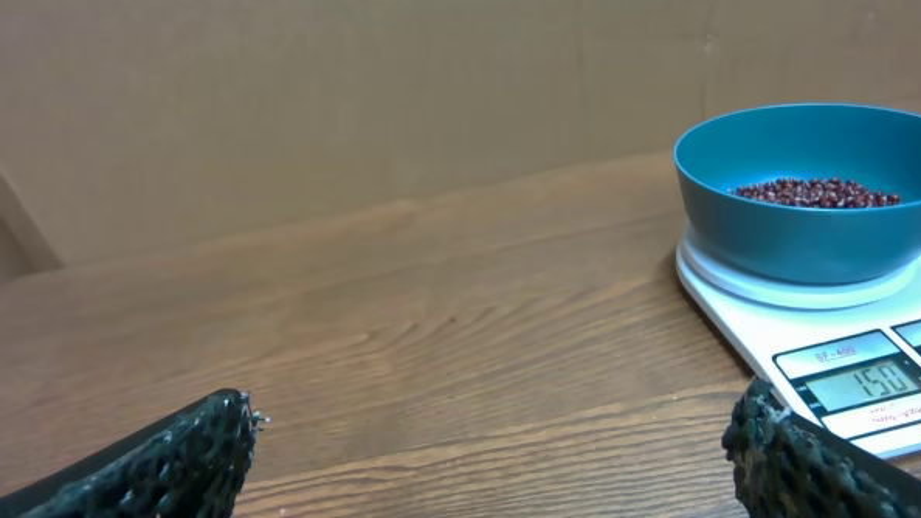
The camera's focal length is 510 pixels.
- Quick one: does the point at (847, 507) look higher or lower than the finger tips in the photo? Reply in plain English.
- The point at (847, 507) is lower in the photo.
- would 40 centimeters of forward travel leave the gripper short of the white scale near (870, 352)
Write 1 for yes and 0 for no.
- 0
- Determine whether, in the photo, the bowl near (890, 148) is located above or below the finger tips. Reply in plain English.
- The bowl near (890, 148) appears above the finger tips in the photo.
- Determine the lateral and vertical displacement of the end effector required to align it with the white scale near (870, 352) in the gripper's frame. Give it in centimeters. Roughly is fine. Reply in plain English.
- It's 21 centimeters right and 10 centimeters down in the gripper's frame.
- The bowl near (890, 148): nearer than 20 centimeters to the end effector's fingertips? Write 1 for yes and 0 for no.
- 0
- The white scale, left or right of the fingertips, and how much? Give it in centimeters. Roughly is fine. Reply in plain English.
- Just about 21 centimeters right.
